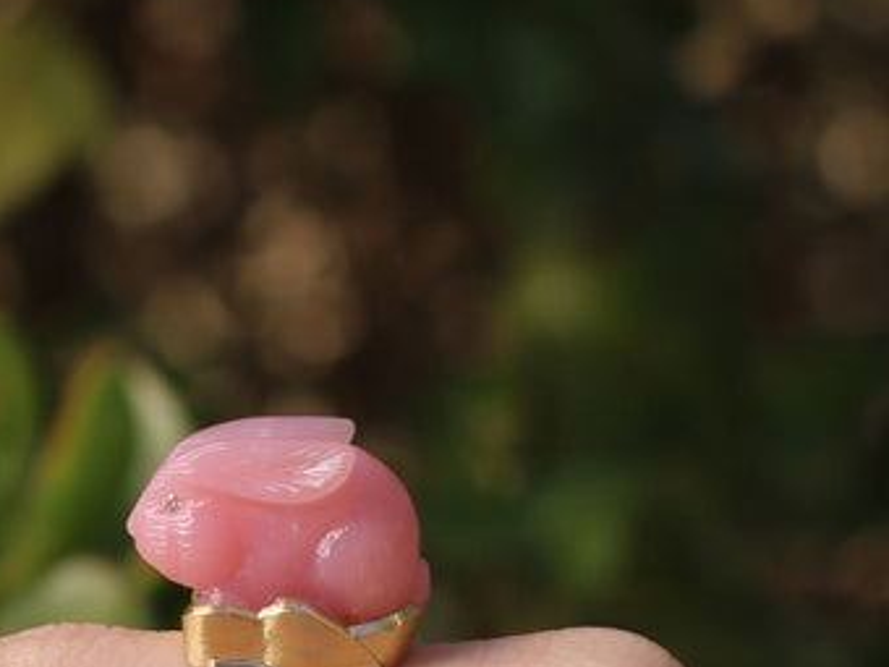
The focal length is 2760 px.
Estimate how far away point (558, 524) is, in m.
0.36
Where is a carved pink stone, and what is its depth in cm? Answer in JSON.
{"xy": [283, 519], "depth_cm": 21.6}
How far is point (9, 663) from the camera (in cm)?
22.3
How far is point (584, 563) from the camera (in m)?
0.35
